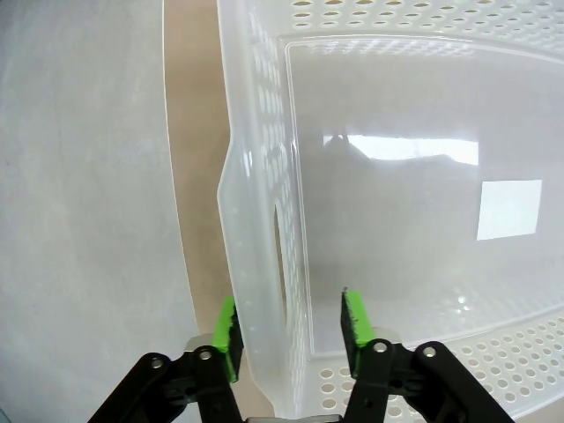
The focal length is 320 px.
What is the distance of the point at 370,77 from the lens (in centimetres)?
13.9

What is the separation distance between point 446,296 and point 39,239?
5.009ft

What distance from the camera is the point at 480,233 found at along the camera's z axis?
16.0 cm

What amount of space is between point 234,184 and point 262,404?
19.2 centimetres

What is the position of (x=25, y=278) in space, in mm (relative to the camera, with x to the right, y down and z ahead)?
(-1288, 317, 1215)

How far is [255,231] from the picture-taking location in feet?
0.302

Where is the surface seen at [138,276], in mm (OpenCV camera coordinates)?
(-553, 234, 1143)

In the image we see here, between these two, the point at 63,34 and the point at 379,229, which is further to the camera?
the point at 63,34

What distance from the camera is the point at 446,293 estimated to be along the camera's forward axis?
17.3cm

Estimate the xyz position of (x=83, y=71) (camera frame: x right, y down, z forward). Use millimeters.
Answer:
(-724, -527, 927)

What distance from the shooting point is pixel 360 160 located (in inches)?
5.98

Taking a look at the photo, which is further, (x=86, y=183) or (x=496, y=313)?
(x=86, y=183)

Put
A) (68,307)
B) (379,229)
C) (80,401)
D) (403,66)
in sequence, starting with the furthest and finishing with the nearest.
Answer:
(80,401) > (68,307) > (379,229) > (403,66)

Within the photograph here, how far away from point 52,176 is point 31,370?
1433 millimetres

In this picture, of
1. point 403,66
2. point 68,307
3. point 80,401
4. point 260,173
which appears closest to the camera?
point 260,173

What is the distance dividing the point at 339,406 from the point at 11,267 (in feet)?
5.801

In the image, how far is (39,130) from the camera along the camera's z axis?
996mm

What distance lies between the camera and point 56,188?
1062 millimetres

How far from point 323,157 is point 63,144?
1.241 meters

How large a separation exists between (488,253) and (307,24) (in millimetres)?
161

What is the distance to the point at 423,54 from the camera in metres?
0.133

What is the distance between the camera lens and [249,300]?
9.6 centimetres

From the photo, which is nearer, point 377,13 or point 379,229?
point 377,13
